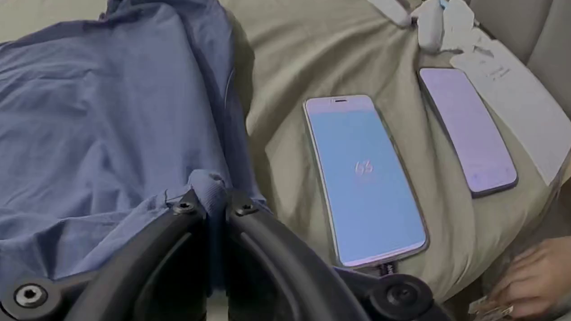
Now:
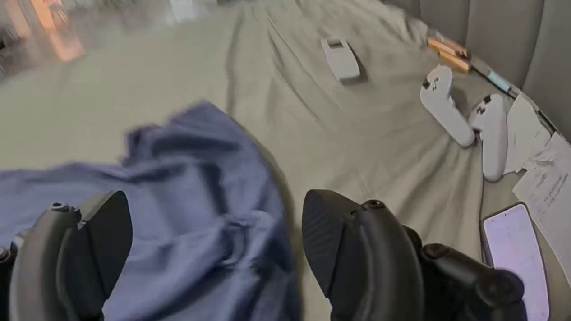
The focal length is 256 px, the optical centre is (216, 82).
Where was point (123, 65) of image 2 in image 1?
out of view
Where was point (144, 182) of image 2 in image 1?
[119, 24]
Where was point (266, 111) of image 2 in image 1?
out of view
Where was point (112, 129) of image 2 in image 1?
[95, 8]
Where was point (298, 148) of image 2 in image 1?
[254, 10]
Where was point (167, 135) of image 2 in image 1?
out of view
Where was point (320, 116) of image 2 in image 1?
out of view
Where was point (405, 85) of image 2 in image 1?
out of view
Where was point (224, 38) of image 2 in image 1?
out of view
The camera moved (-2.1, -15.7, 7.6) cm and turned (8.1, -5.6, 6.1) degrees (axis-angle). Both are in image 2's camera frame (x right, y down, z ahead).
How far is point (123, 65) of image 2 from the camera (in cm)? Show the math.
Same point in image 1: out of view, so can't triangulate
Depth by eye ≈ 74.9 cm
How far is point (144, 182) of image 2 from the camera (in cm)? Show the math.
Same point in image 1: (119, 24)
Lens distortion: too large to triangulate
Depth by eye ≈ 33.3 cm
